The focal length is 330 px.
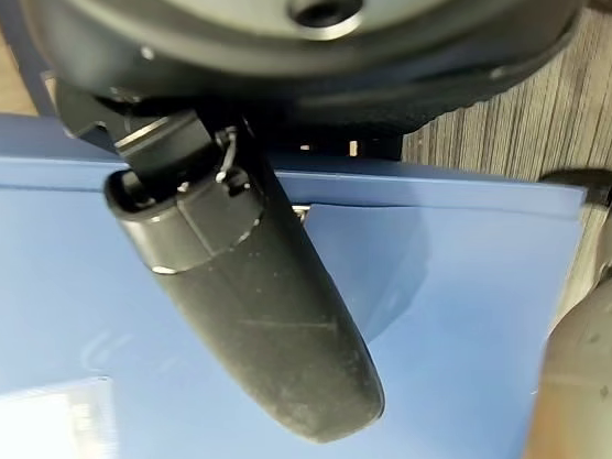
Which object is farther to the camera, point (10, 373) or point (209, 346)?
point (10, 373)

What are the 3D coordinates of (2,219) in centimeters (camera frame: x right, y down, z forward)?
(-9.7, -0.3, 10.3)

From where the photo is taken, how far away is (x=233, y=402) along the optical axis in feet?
0.481

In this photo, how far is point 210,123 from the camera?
0.057 m

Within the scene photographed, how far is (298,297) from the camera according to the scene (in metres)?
0.069

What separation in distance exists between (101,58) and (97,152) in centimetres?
6.4

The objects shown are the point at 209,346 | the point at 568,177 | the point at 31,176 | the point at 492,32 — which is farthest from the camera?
the point at 568,177

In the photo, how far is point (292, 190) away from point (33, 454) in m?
0.166

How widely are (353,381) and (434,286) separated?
0.055 m

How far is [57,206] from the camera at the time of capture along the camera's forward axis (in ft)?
0.342

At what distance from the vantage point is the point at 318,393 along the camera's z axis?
80 millimetres

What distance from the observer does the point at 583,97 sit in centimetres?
52.7

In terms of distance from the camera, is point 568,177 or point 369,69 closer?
point 369,69

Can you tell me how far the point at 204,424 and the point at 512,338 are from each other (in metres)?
0.139

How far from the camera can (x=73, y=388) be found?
0.131m

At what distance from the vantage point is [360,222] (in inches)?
4.31

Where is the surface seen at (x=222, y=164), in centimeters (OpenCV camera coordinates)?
(-1.4, -1.1, 5.6)

